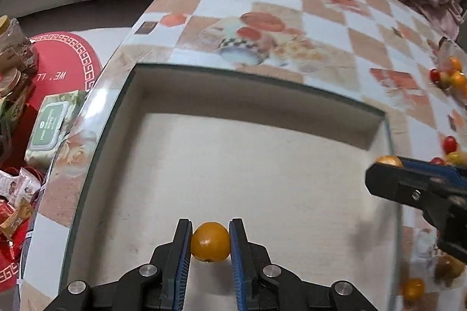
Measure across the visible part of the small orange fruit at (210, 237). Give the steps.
Physical span ≈ 2.1 cm
Edges: (210, 221), (210, 262)
Apparent span = 262 - 221 = 41 px
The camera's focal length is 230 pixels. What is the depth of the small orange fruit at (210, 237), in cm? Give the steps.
Depth = focal length · physical span / apparent span = 230 · 2.1 / 41 = 11.8 cm
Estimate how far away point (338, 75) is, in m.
0.207
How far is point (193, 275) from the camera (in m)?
0.140
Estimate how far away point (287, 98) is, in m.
0.171
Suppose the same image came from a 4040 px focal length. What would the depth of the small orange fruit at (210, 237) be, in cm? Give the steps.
Depth = focal length · physical span / apparent span = 4040 · 2.1 / 41 = 206.9 cm
